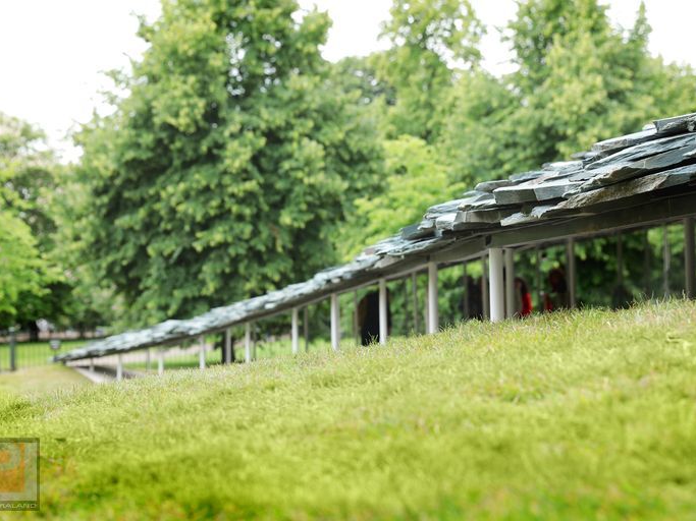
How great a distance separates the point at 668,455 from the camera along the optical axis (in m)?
4.47

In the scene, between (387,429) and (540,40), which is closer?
(387,429)

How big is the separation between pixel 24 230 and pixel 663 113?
21578 mm

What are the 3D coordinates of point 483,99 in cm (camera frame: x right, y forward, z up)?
(451, 2653, 537)

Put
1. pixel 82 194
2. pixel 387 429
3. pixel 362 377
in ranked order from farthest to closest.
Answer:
pixel 82 194 → pixel 362 377 → pixel 387 429

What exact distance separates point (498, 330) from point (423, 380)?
1.87 m

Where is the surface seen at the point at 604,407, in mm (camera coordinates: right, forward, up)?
(1660, 5146, -952)

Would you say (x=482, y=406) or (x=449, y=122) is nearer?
(x=482, y=406)

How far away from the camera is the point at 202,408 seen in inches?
293

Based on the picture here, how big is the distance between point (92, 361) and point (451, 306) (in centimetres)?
1312

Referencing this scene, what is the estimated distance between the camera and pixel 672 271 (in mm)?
24922

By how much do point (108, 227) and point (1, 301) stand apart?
9.12m

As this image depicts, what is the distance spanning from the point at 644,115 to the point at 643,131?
1482 cm

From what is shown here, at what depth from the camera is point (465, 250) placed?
1279cm

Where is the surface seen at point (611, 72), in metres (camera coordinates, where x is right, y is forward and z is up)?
(8.09, 24.40, 5.76)

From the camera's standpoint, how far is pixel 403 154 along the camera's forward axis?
79.5ft

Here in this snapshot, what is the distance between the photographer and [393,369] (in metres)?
7.36

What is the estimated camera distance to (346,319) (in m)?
30.0

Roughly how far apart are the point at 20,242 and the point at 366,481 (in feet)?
86.9

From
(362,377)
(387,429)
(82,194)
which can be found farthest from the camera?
(82,194)

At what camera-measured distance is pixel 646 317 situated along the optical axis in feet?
24.0

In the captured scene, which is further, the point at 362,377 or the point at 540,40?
the point at 540,40

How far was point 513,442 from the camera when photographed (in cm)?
490
